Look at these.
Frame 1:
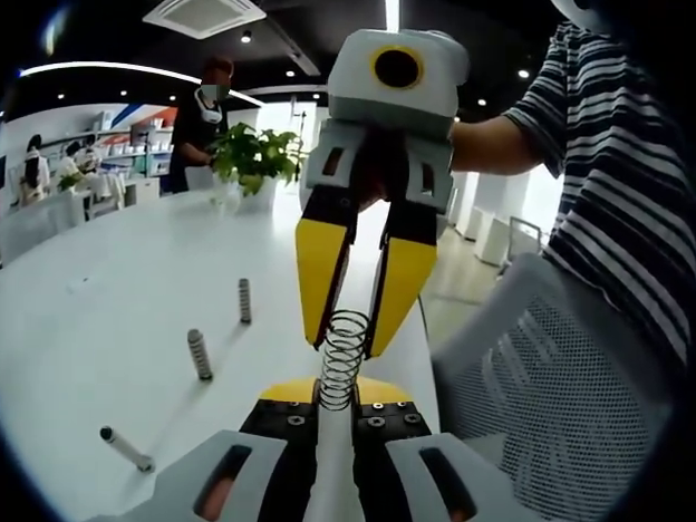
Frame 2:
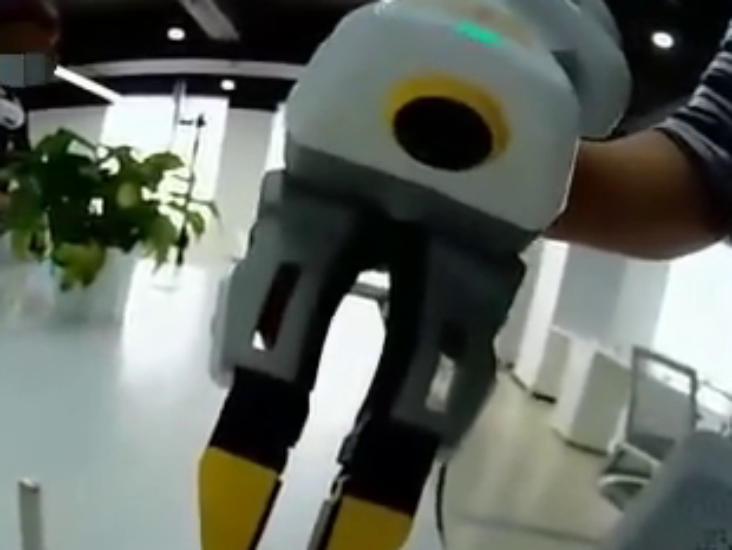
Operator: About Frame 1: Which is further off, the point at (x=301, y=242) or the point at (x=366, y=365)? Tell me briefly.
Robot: the point at (x=366, y=365)
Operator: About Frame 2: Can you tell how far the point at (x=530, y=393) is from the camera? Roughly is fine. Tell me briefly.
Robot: Roughly 191 inches.
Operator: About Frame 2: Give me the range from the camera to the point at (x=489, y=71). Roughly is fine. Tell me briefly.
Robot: Roughly 4 inches from the viewpoint.
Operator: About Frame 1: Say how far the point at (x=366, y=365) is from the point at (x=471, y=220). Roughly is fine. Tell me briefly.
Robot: Around 195 inches, point to point.
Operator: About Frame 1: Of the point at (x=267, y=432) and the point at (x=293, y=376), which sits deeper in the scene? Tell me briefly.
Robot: Looks like the point at (x=293, y=376).
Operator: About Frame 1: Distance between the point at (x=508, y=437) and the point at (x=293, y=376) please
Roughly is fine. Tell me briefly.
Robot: That's roughly 8 inches.
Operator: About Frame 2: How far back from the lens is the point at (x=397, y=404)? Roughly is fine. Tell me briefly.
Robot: That's 5 inches.
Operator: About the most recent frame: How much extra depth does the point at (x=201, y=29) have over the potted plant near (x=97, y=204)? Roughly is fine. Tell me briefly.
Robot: Depth difference is 152 inches.
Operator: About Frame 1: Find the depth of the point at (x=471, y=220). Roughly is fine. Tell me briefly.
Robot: Roughly 172 inches.
